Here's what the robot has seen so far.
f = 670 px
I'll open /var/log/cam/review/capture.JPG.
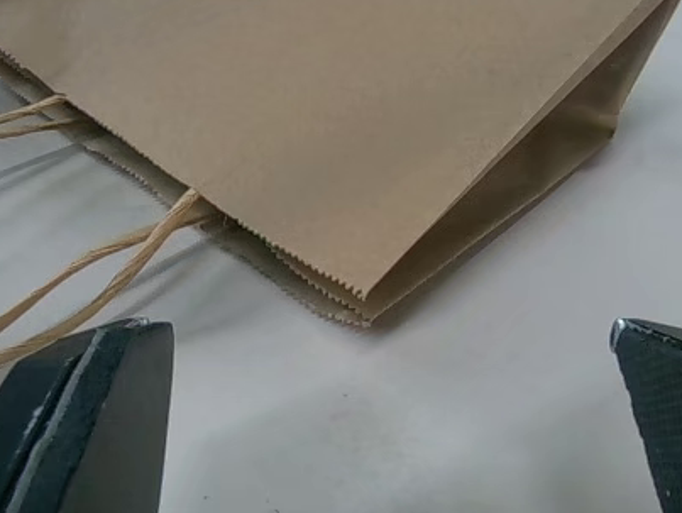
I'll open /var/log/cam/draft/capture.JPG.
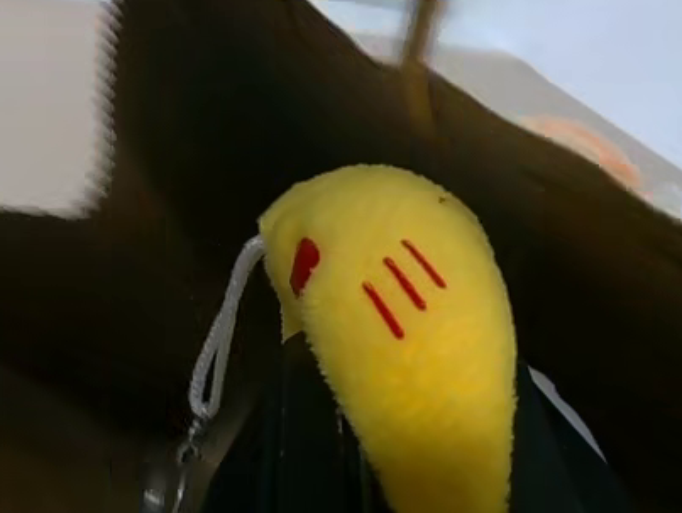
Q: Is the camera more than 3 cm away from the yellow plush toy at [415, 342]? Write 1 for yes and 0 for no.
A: 1
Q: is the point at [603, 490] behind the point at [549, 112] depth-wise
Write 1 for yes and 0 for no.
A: 0
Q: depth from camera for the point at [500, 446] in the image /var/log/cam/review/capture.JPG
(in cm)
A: 13.9 cm
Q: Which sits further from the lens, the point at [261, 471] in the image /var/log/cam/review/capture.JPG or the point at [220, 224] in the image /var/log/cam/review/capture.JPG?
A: The point at [220, 224] in the image /var/log/cam/review/capture.JPG
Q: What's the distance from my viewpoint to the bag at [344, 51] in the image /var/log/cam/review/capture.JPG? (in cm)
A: 17.7 cm
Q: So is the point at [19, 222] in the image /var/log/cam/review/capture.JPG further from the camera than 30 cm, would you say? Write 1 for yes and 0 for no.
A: 0
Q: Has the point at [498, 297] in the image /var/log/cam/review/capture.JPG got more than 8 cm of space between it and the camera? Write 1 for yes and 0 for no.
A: 1
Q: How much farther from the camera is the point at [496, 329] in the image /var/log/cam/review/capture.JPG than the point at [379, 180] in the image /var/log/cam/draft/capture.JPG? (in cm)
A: 8.4 cm
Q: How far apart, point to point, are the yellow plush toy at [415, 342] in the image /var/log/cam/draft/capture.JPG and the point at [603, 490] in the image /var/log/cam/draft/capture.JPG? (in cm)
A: 2.1 cm
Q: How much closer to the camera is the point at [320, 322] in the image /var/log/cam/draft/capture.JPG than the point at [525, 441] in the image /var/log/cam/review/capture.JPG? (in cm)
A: 7.2 cm
